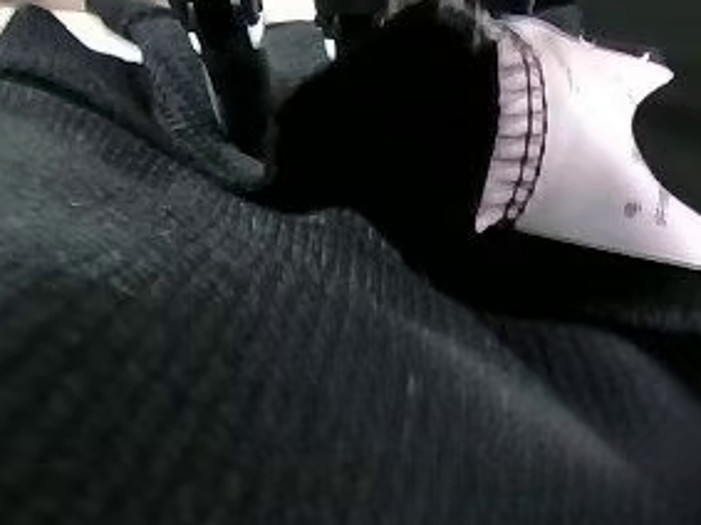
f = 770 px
- camera depth of the spot at pixel (6,241): 7.3 cm.
- camera depth of the spot at pixel (266,392): 6.8 cm.
- the spot at pixel (652,78) distance to camera: 10.9 cm.
